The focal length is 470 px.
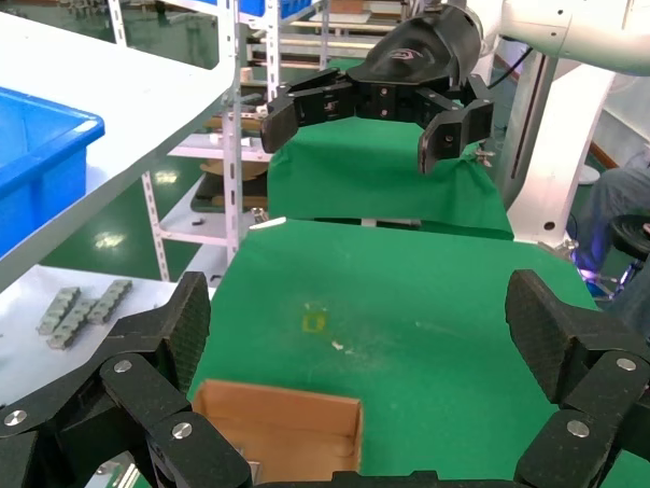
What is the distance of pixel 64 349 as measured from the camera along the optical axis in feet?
2.506

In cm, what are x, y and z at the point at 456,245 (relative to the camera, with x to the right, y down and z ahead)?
(24.3, 0.2, 86.7)

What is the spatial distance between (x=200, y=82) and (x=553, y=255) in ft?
2.190

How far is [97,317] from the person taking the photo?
0.818 meters

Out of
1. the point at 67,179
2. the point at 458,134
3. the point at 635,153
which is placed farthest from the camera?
the point at 635,153

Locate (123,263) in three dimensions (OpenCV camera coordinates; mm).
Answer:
(-941, 91, 2175)

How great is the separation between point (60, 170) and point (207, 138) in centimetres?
127.5

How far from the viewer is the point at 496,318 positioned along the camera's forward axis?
0.700 meters

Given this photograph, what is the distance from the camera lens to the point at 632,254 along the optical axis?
1711mm

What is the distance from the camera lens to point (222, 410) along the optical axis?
527mm

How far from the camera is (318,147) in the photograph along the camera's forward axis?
1324mm

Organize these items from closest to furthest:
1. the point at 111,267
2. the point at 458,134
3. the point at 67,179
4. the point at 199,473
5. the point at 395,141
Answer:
the point at 199,473
the point at 458,134
the point at 67,179
the point at 395,141
the point at 111,267

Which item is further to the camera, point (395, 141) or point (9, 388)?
point (395, 141)

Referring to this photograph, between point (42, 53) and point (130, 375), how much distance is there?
74.4cm

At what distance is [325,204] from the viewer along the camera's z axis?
55.18 inches

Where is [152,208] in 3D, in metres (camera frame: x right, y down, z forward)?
(-0.611, -0.125, 1.655)

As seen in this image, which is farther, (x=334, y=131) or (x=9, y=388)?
(x=334, y=131)

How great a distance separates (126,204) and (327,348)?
7.612 ft

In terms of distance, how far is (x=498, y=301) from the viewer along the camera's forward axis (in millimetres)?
734

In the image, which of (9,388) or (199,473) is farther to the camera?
(9,388)

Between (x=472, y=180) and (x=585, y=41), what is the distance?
81.4 cm

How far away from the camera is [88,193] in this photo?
403mm

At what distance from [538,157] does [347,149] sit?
2.963ft
